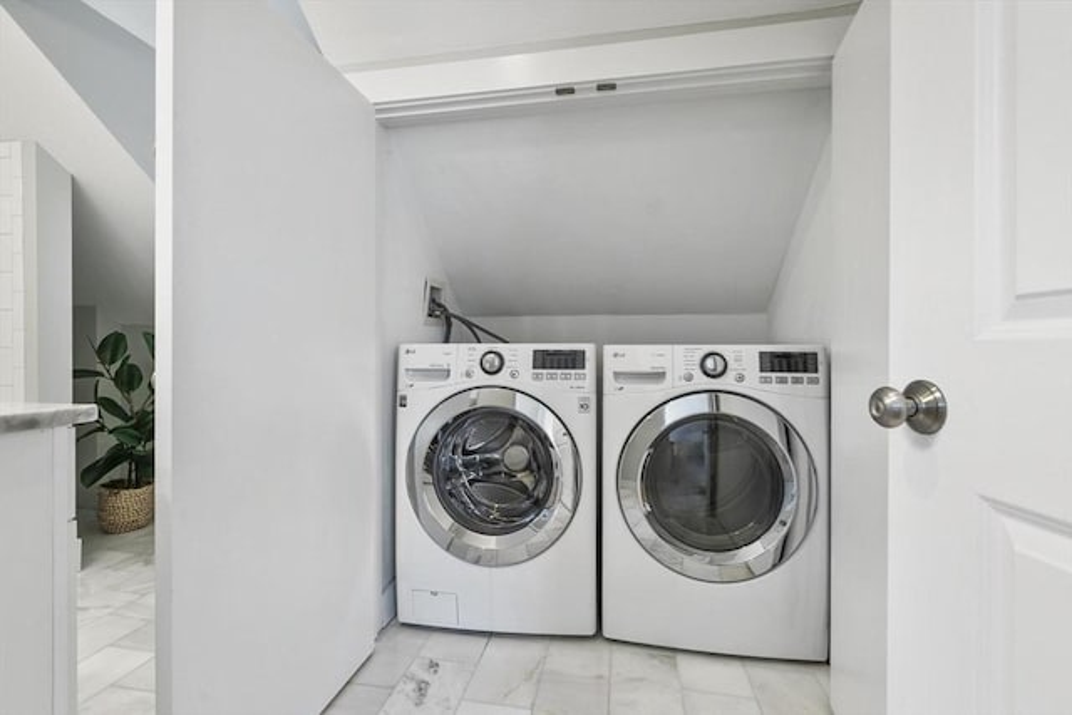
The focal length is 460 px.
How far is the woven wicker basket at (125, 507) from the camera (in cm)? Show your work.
Opposite edges: (97, 507), (154, 507)
Actual size ~ 28.5 cm
Apparent size = 154 - 97 = 57 px
Distance = focal length * actual size / apparent size = 460 * 28.5 / 57 = 230.0 cm
